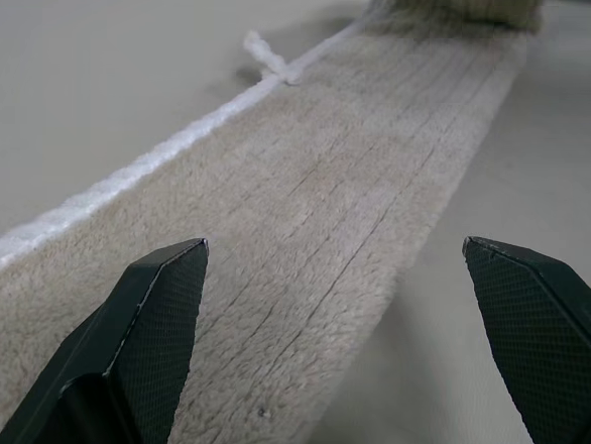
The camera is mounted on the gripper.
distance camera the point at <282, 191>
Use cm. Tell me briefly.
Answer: About 15.6 centimeters from the camera.
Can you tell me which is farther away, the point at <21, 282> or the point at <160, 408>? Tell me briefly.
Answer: The point at <21, 282>, by depth.
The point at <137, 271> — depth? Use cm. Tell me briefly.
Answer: Roughly 7.4 centimeters.
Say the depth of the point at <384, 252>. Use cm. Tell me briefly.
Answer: Maybe 13.7 centimeters.
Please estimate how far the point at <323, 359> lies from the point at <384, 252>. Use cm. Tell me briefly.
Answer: Close to 4.4 centimeters.
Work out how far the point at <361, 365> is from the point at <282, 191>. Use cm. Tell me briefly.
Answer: It's about 7.2 centimeters.
